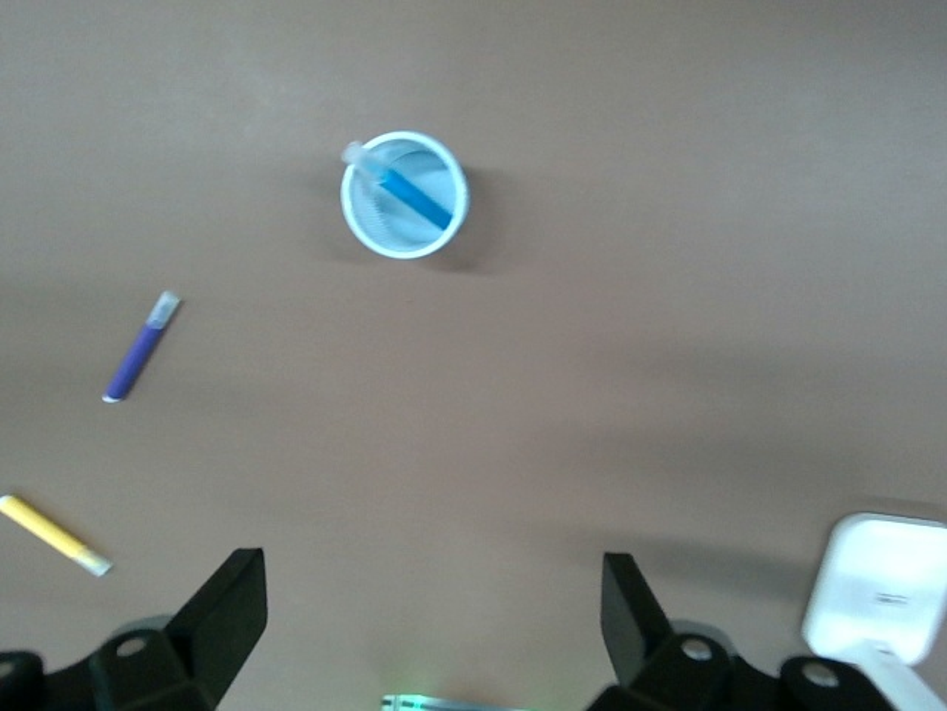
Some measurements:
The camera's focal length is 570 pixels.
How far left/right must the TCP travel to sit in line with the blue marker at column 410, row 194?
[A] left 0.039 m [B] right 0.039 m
A
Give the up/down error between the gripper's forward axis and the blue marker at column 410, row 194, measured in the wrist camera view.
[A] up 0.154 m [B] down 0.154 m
A
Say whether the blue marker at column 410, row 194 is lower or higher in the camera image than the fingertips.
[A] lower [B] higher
B
